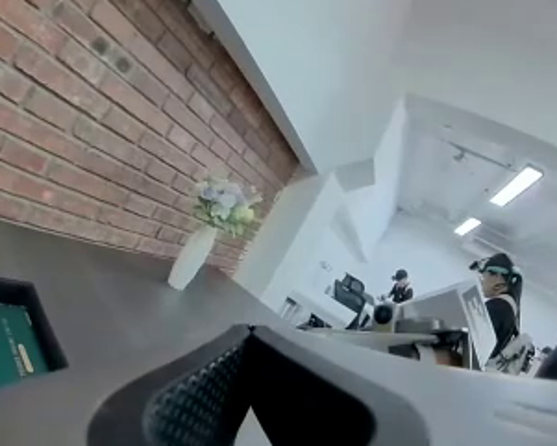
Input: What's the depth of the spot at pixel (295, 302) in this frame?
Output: Roughly 233.2 cm from the viewpoint.
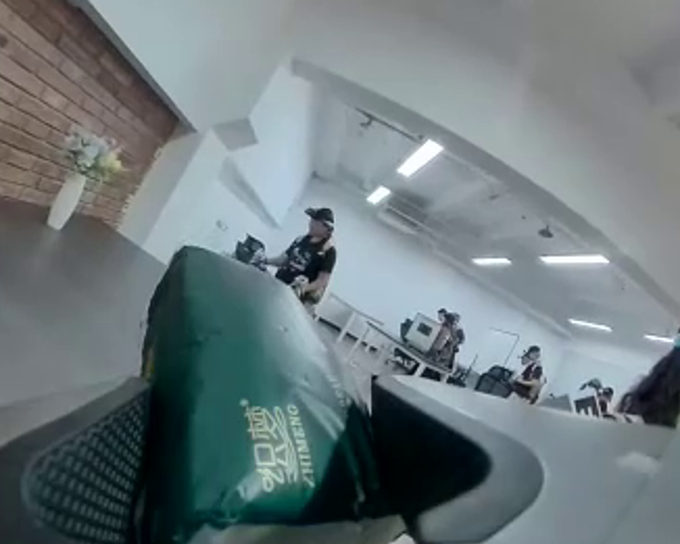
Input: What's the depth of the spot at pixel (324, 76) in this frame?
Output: Roughly 167.6 cm from the viewpoint.
